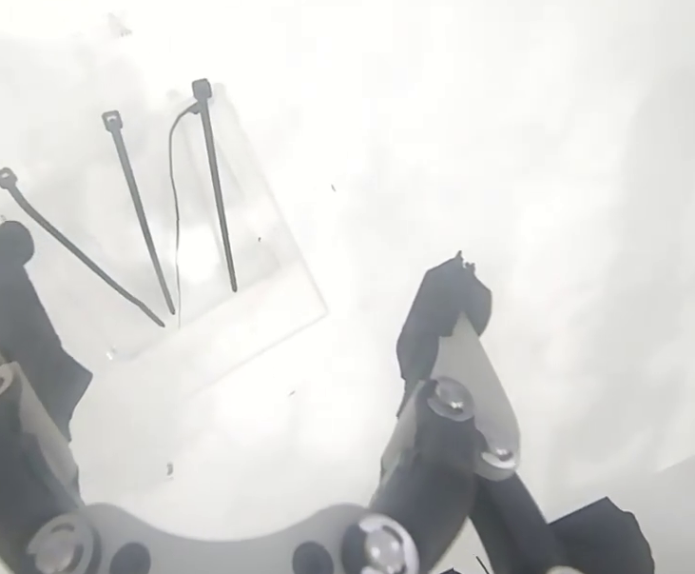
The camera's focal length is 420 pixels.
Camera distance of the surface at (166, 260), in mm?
167

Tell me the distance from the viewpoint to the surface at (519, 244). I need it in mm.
262

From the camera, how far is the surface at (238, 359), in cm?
20.5

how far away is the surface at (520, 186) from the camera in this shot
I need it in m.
0.245

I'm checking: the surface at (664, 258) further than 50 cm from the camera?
no

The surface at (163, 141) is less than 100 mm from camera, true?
no

